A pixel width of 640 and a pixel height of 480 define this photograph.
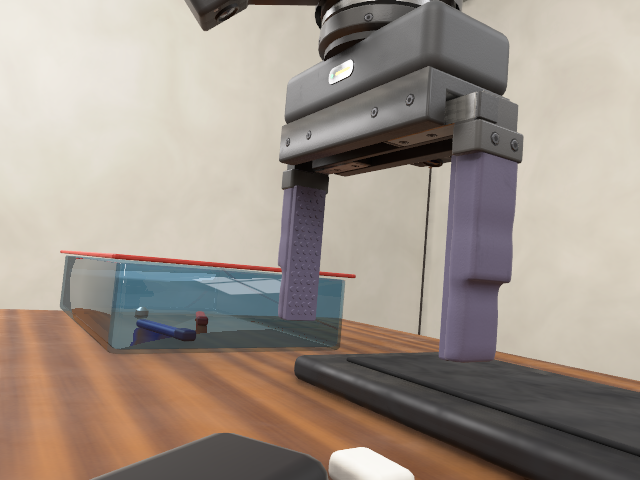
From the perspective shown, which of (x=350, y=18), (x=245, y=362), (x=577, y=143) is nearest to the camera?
(x=350, y=18)

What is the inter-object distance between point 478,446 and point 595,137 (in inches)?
96.79

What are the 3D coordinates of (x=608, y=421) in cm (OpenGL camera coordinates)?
(16.3, -10.3, -28.2)

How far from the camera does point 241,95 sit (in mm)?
2478

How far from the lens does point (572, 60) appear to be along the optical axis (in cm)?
247.2

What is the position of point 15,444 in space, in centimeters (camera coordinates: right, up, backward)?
(-14.9, -10.0, -24.4)

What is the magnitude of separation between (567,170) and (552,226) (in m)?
0.280

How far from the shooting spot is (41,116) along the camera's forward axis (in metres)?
1.999

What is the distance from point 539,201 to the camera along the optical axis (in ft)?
8.335

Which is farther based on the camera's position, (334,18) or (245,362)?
(245,362)

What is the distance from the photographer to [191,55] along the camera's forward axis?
2340 millimetres

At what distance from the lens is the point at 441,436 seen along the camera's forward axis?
0.975ft

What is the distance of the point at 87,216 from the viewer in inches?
82.20

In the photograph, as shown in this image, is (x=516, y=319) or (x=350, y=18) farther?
(x=516, y=319)

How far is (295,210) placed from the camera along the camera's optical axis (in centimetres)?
27.7

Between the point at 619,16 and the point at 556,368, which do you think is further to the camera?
the point at 619,16

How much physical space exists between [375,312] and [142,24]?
1919 millimetres

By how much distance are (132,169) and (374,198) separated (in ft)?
4.495

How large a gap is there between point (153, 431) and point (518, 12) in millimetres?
3087

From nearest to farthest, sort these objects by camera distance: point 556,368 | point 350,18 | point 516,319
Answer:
1. point 350,18
2. point 556,368
3. point 516,319

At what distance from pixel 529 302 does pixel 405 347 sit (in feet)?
6.712

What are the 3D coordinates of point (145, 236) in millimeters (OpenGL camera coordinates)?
(-776, 16, -2217)

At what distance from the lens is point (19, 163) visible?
1956 millimetres
